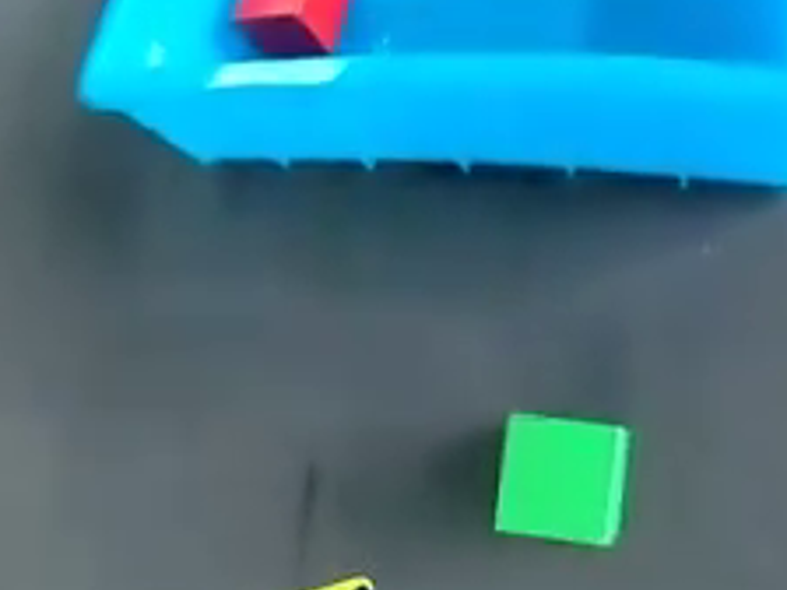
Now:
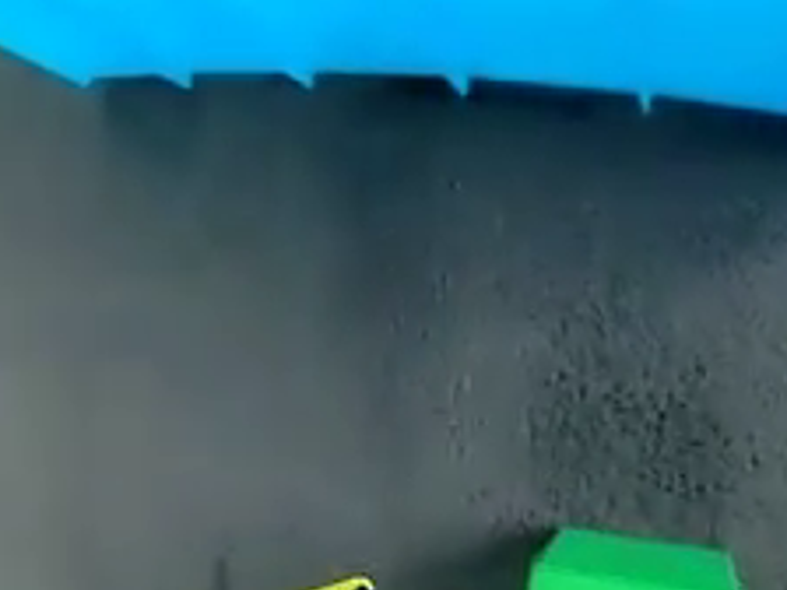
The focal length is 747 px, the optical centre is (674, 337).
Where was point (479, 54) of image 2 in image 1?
[476, 148]
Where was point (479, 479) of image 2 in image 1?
[477, 398]
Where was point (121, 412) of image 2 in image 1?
[235, 378]
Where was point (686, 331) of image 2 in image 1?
[597, 303]
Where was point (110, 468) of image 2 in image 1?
[225, 416]
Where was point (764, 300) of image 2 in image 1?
[642, 282]
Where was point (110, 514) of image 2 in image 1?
[223, 448]
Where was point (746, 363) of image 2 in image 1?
[633, 320]
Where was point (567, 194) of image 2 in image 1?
[526, 228]
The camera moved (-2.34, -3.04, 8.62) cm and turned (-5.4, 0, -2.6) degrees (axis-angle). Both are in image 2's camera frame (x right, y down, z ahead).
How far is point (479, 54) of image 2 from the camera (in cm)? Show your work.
Match in image 1: (476, 148)
Lens distortion: too large to triangulate
Depth by eye ≈ 11.4 cm
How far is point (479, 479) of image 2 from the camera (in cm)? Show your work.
Match in image 1: (477, 398)
Lens distortion: small
Corrected for the turn = (477, 398) rotated by (5.4, 0, 2.6) degrees = (477, 319)
Parallax in y = 319 − 479 = -160 px
Pixels from centre = 319 − 337 = -18 px
Depth = (focal length × move down − pixels from centre × move ahead) / parallax = (747 × (-3.04) − (-18) × 8.62) / (-160) = (-2270.88 − (-155.16)) / (-160) = -2115.72 / (-160) = 13.2 cm
